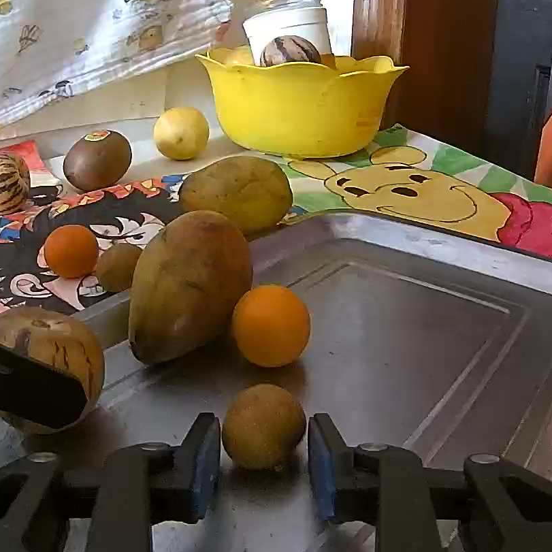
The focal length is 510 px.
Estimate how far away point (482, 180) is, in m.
0.45
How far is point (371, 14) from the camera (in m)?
0.53
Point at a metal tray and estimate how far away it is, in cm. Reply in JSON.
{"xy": [450, 346], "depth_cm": 21.8}
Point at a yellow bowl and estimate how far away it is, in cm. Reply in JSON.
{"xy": [295, 109], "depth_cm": 42.7}
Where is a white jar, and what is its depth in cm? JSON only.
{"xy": [295, 14], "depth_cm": 41.4}
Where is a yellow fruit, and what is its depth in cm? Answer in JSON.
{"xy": [265, 419], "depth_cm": 15.1}
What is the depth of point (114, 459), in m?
0.09
